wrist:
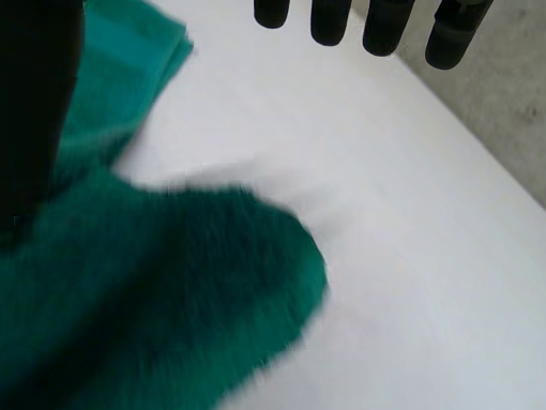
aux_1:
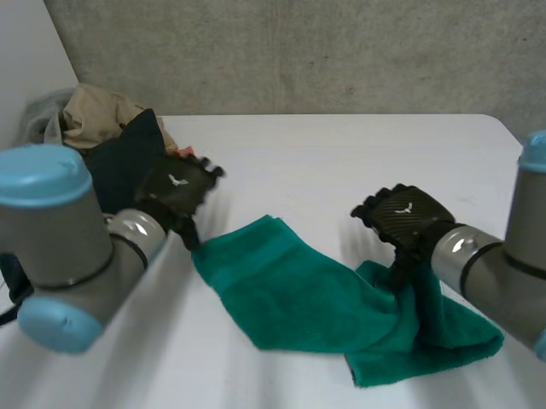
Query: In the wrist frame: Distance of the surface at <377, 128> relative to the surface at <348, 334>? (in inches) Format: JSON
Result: {"value_in": 10.4}
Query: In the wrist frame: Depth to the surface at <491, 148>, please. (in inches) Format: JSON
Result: {"value_in": 25.3}
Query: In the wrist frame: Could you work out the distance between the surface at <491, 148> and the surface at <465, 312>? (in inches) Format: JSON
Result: {"value_in": 15.1}
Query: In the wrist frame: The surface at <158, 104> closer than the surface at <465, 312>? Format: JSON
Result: {"value": true}
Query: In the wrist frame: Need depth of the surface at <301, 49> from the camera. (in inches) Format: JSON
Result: {"value_in": 18.8}
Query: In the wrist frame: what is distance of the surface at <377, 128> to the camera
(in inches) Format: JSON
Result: {"value_in": 18.1}
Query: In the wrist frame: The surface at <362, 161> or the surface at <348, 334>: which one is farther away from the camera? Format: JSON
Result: {"value": "surface at <362, 161>"}
